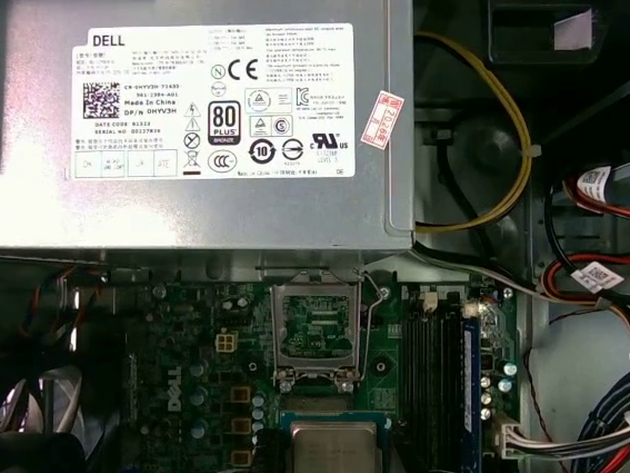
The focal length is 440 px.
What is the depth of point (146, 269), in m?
0.265
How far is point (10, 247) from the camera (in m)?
0.121
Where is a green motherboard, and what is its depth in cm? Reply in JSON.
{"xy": [199, 368], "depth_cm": 25.9}
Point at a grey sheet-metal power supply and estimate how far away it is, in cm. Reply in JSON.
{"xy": [21, 201], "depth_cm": 11.9}
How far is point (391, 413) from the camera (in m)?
0.258
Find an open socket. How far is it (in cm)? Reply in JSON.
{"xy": [316, 332], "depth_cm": 26.0}
